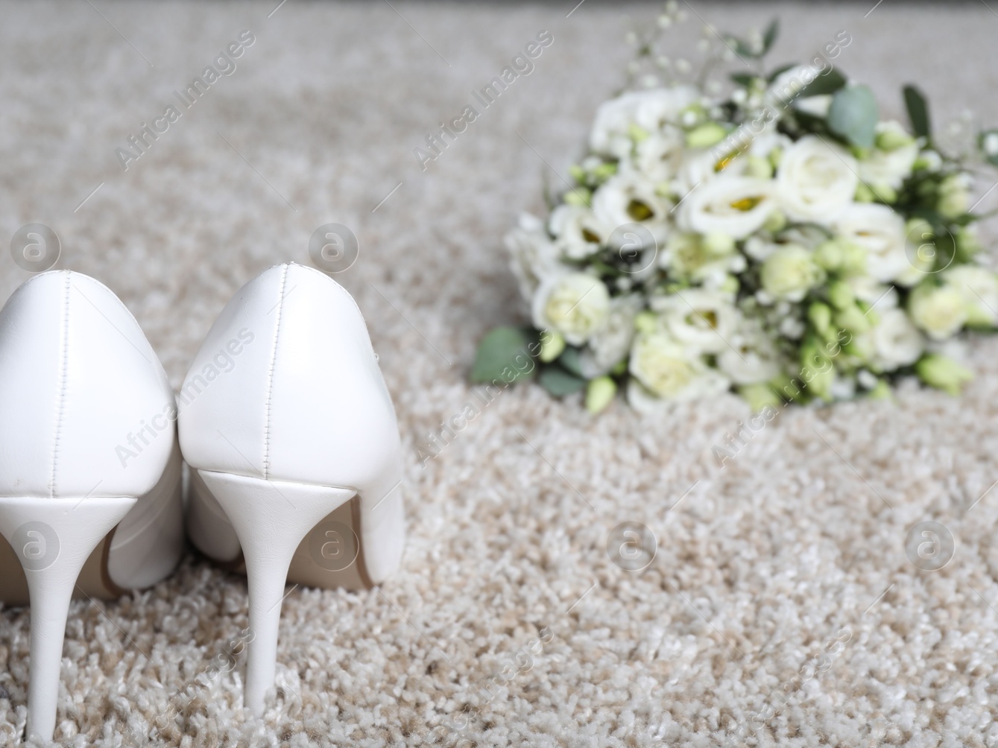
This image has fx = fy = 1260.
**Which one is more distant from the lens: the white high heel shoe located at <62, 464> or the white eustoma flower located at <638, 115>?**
the white eustoma flower

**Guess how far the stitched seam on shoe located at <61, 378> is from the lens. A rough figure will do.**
0.41 meters

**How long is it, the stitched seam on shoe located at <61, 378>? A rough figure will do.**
0.07 meters

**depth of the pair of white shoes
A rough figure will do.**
0.42 meters

